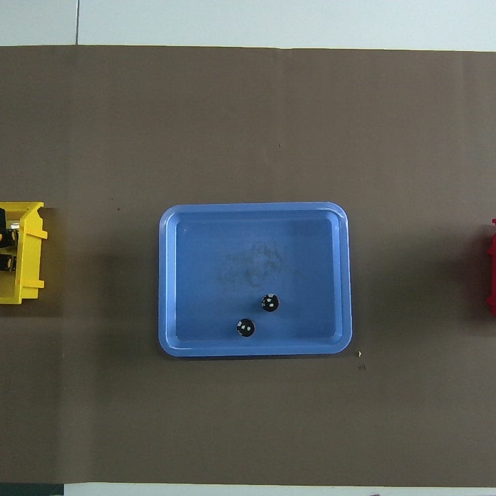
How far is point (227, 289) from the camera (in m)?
0.848
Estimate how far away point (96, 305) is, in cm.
84.6
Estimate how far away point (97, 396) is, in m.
0.828
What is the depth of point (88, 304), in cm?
84.4
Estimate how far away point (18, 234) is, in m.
0.801
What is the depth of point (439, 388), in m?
0.830
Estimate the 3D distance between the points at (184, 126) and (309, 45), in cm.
28.6
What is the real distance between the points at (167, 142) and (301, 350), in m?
0.454
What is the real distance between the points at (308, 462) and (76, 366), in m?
0.439
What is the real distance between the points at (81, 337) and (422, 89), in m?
0.774
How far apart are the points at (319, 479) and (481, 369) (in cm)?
34.3
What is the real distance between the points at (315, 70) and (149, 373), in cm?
63.6
